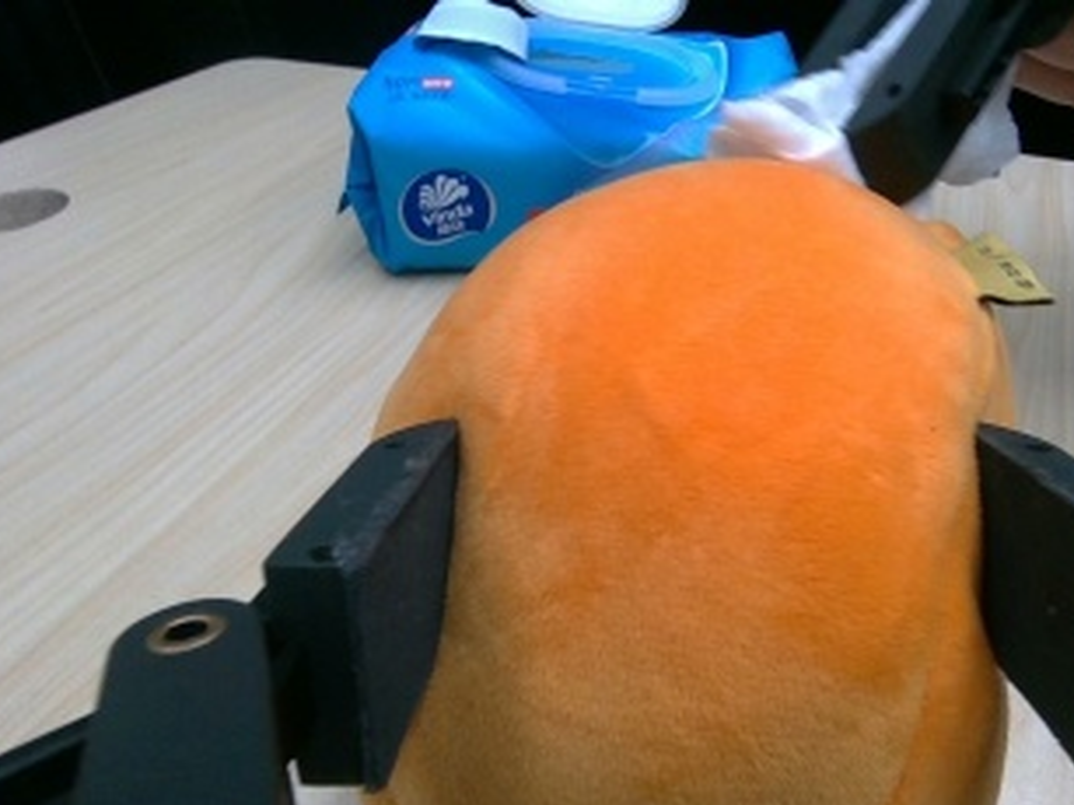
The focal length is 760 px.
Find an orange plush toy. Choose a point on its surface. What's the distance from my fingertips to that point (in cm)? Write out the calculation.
Where the fingertips would meet: pixel (701, 470), depth ≈ 11.4 cm
Orange plush toy: pixel (711, 358), depth ≈ 8.5 cm
Forward = object depth − fingertip depth = 8.5 − 11.4 = -2.9 cm
Right of the fingertips ≈ -0.1 cm
Down from the fingertips ≈ -1.4 cm
Distance = √(forward² + right² + down²) = √((-2.9)² + (-0.1)² + (-1.4)²) = 3.2 cm
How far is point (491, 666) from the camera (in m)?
0.081
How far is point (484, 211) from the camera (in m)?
0.290
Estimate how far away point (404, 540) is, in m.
0.073
